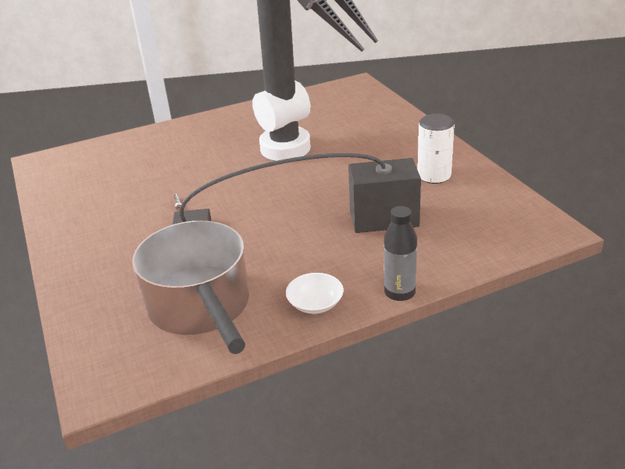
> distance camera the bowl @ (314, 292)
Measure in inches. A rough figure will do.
The camera is 43 inches from the bowl @ (314, 292).
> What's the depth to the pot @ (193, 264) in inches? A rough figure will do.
It's 46 inches away.
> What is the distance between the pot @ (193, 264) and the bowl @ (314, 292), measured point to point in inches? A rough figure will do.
roughly 9 inches
